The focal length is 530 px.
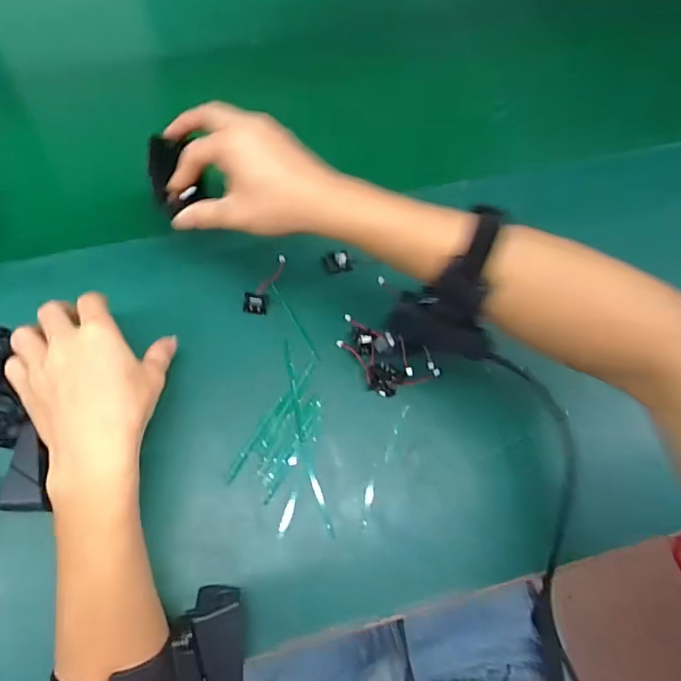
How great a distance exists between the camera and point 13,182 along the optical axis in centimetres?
76.2

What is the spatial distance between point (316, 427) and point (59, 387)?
202 millimetres

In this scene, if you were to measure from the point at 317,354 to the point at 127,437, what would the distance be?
192 mm

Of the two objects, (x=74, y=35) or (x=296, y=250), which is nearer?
(x=296, y=250)

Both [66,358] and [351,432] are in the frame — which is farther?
[351,432]

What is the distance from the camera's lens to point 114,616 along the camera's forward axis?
0.990 feet

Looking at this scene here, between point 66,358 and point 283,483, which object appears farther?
point 283,483

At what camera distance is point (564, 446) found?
39.5 cm

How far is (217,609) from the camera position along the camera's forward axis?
13.16 inches

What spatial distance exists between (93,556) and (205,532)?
116 millimetres

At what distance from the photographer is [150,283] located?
1.528ft

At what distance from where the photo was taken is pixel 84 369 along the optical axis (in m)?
0.32

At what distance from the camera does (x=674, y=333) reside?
30.7 cm

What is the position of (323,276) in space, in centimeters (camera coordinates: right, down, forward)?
(-1.9, -6.2, 49.1)

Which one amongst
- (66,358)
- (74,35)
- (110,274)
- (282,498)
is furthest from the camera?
(74,35)

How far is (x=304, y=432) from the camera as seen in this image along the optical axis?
1.429 feet

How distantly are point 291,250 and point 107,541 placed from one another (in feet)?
0.95

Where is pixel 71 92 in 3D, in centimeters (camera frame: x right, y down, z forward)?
(-42.9, -39.6, 75.0)

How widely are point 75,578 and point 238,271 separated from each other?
0.878 feet

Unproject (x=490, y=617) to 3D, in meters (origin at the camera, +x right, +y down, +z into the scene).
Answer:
(0.135, 0.257, 0.555)

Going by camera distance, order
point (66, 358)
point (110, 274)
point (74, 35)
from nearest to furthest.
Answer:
point (66, 358) < point (110, 274) < point (74, 35)

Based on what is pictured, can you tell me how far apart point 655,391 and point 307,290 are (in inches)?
10.56

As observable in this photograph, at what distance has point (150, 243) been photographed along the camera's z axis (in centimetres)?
46.6
